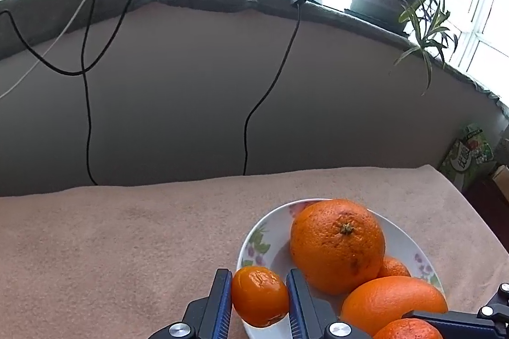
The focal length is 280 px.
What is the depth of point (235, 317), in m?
0.184
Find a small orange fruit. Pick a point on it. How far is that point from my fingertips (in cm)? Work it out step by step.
Where the fingertips would meet: at (259, 278), depth ~ 13.1 cm
Small orange fruit: at (259, 293), depth ~ 10.8 cm
Ahead = object depth - fingertip depth = 10.8 - 13.1 = -2.3 cm
Right of the fingertips ~ 0.0 cm
Down from the fingertips ~ 0.0 cm
Straight-line distance = sqrt(ahead**2 + right**2 + down**2) = sqrt((-2.3)**2 + 0.0**2 + 0.0**2) = 2.3 cm
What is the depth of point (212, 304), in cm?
9.3
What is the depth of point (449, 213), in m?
0.347
